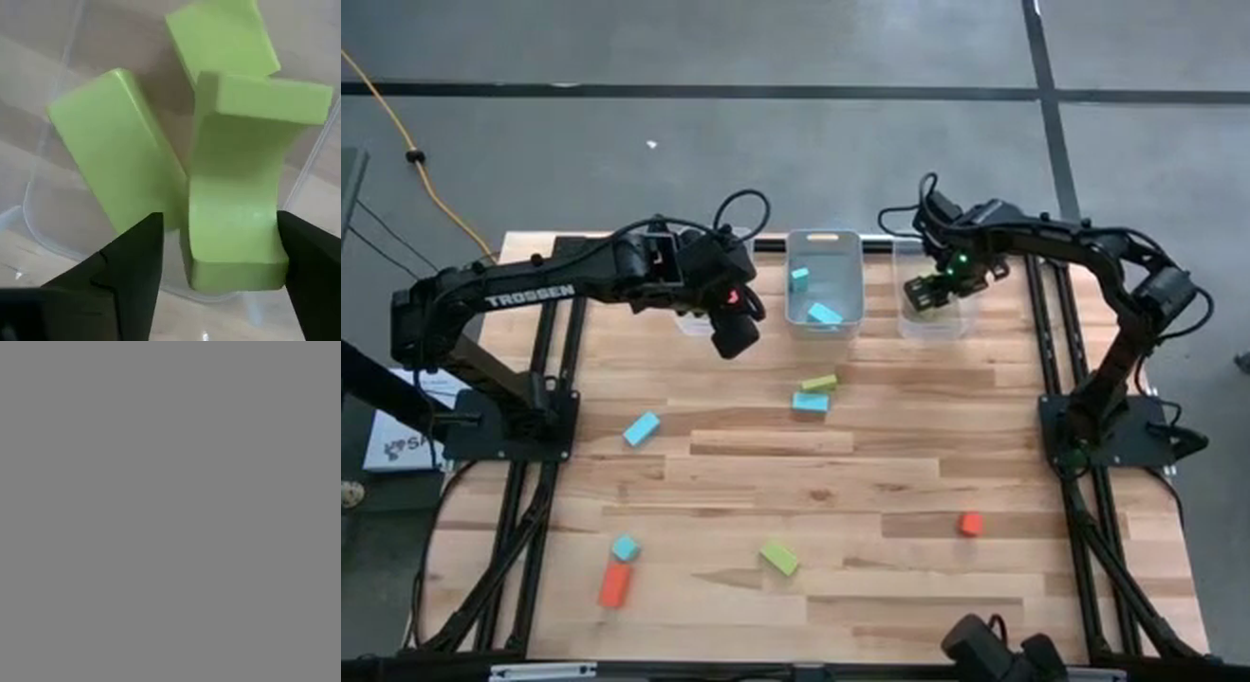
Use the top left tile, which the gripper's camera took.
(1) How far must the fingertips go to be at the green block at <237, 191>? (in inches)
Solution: around 0.7 in
